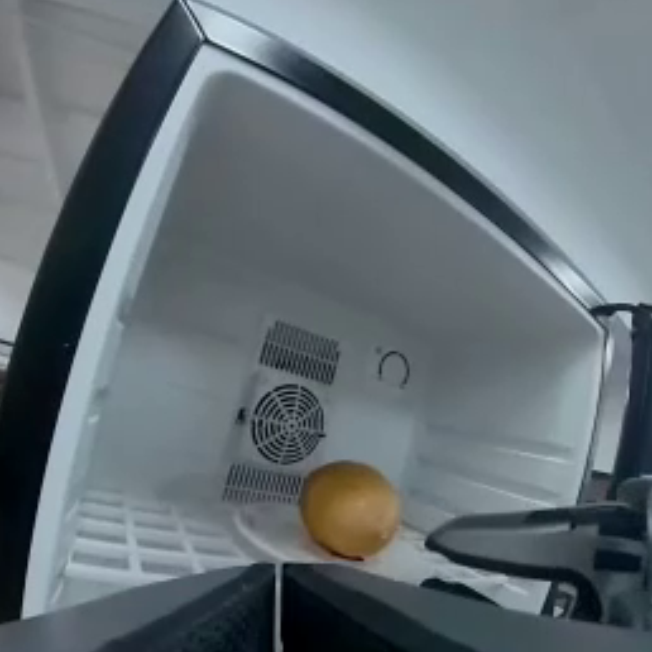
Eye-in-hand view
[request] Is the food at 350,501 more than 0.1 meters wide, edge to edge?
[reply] no
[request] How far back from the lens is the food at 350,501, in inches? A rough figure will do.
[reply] I'd say 10 inches.
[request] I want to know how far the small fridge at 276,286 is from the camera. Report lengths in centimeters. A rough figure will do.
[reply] Approximately 38 centimeters.
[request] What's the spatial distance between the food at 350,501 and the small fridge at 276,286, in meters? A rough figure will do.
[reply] About 0.22 meters, straight-line.
